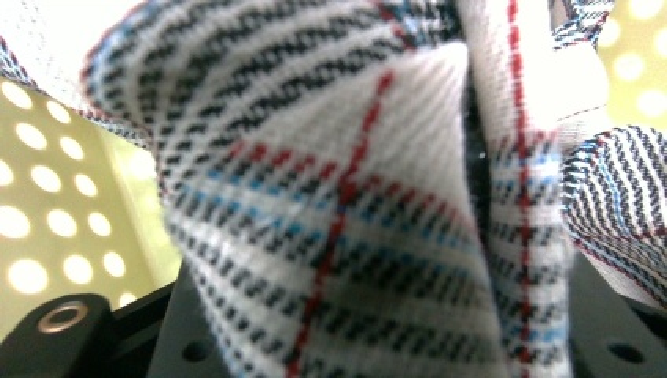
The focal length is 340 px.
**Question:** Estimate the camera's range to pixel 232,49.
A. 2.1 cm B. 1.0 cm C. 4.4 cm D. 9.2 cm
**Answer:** C. 4.4 cm

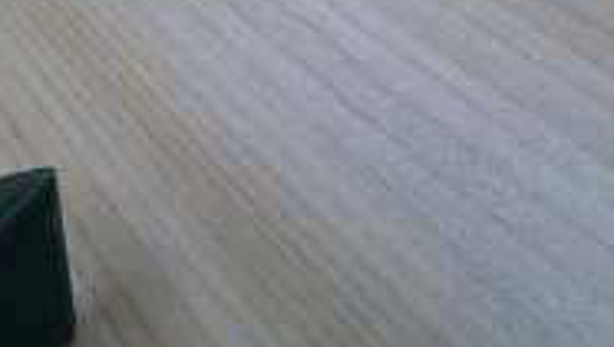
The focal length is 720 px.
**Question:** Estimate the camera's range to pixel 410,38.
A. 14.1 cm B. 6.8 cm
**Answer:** A. 14.1 cm

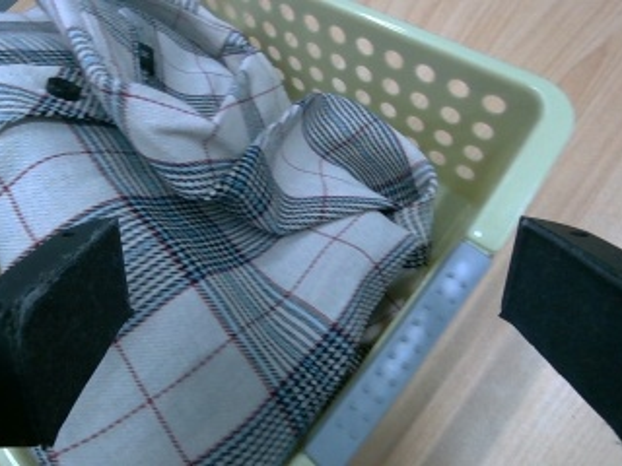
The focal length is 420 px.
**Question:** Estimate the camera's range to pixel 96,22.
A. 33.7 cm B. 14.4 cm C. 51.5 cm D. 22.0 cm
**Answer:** B. 14.4 cm

